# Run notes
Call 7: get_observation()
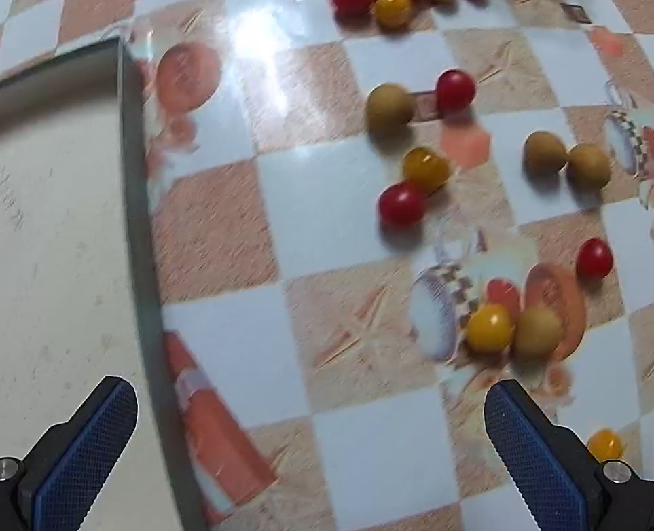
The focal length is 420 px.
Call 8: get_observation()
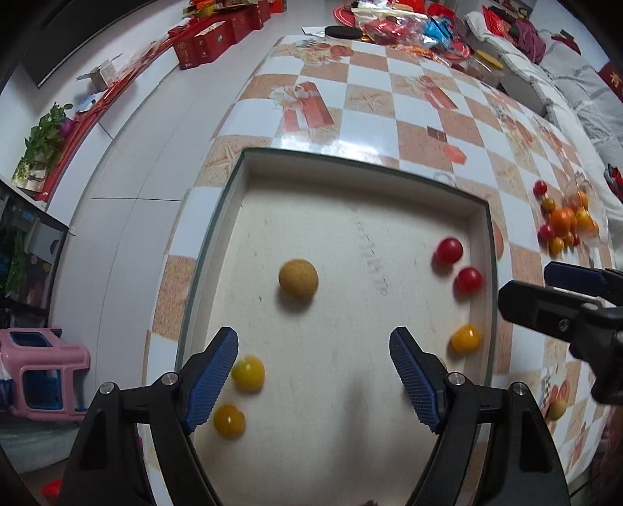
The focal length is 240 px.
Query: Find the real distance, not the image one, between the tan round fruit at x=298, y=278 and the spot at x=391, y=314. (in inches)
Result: 2.9 inches
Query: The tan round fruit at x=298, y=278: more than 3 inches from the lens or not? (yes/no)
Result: Yes
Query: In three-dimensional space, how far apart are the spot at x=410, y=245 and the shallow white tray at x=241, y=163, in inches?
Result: 5.8 inches
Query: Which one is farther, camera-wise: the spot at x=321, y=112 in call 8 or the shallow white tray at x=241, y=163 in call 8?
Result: The spot at x=321, y=112 in call 8
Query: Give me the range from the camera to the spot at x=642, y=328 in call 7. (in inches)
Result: 7.9 inches
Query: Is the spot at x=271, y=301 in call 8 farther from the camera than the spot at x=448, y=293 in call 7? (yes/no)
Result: No
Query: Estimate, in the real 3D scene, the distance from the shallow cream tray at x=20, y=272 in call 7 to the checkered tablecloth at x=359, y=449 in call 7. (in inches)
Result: 8.2 inches
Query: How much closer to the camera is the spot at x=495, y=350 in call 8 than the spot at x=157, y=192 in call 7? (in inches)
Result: 3.1 inches
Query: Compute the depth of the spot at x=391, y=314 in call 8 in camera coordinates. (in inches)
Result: 6.5 inches
